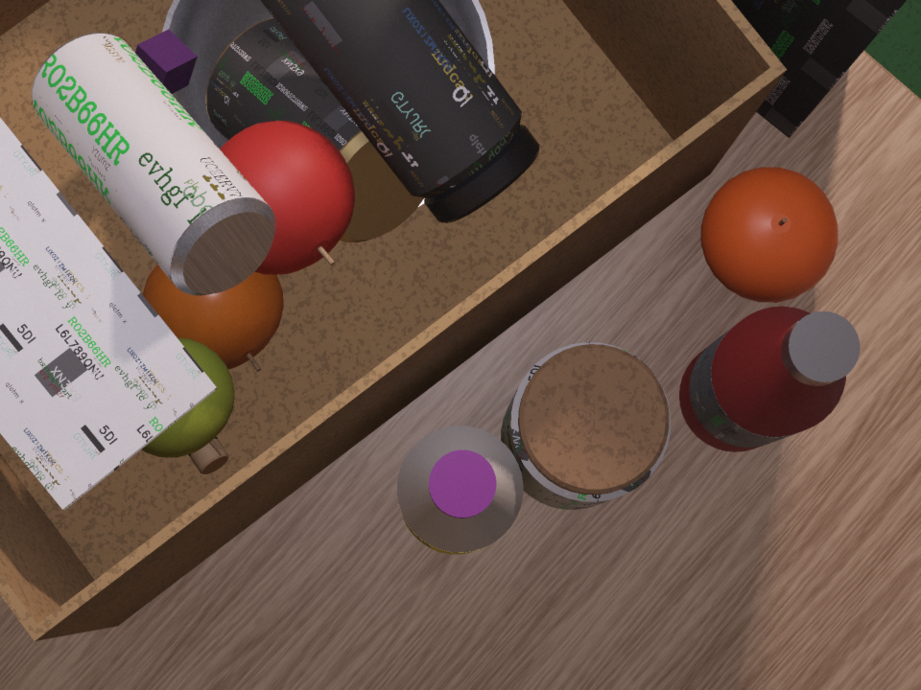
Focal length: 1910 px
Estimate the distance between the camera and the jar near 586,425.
about 882 mm
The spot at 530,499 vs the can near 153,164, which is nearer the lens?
the can near 153,164
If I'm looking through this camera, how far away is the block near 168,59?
about 961 mm
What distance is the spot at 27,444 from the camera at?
about 819 mm
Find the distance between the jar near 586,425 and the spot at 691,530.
about 166 mm
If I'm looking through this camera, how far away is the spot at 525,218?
about 1037 mm
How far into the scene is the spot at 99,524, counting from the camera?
about 1013 mm
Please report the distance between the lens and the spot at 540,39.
about 1048 mm
